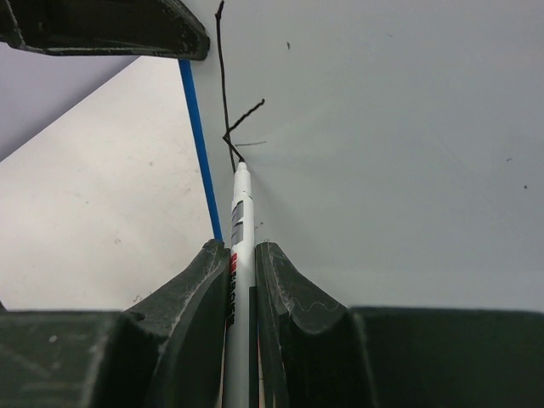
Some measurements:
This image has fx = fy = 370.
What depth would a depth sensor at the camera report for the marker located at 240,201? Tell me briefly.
About 16.6 centimetres from the camera.
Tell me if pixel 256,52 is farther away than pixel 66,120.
No.
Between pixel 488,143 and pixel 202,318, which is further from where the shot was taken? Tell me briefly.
pixel 488,143
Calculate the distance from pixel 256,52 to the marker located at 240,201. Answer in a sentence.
I get 6.5 centimetres.
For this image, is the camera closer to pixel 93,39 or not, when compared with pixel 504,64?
No.
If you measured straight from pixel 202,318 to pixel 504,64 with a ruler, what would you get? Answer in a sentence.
My estimate is 13.1 centimetres.
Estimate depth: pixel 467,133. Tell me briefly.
Roughly 15.2 centimetres.
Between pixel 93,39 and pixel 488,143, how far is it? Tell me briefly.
Just about 17.1 centimetres.
